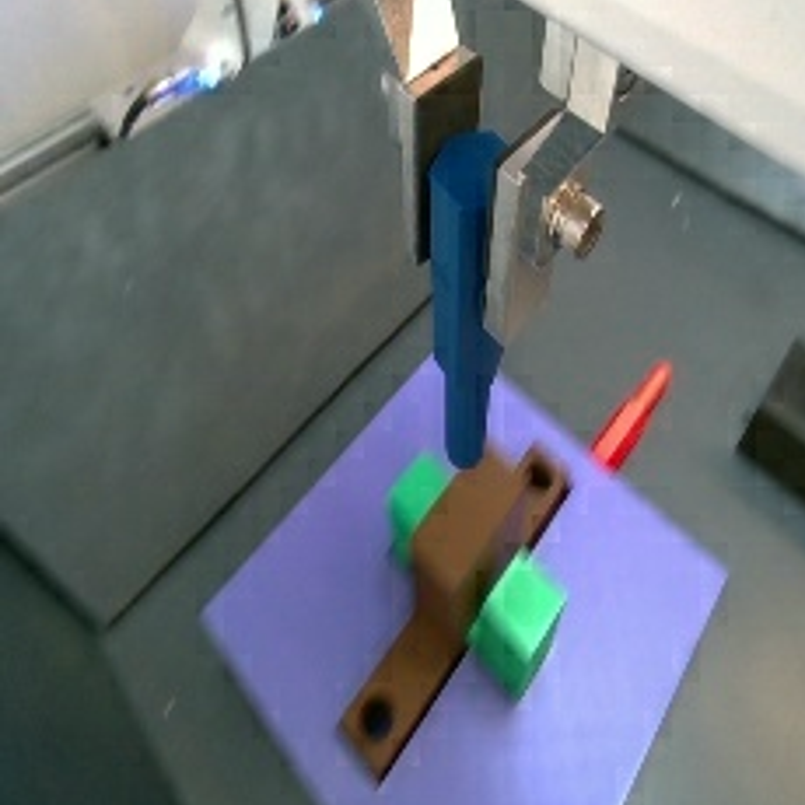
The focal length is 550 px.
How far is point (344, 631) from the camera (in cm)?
32.5
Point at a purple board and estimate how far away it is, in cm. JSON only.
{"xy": [302, 624], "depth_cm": 32.7}
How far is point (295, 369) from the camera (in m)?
0.453
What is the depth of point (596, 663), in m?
0.313
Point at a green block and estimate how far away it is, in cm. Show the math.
Location: (516, 628)
Opposite edges: (490, 670), (548, 574)
Span in pixels = √((548 − 490)² + (670 − 574)²) = 112 px
True span ≈ 5.7 cm
Distance = focal length × true span ÷ span in pixels = 550 × 5.7 ÷ 112 = 28.0 cm
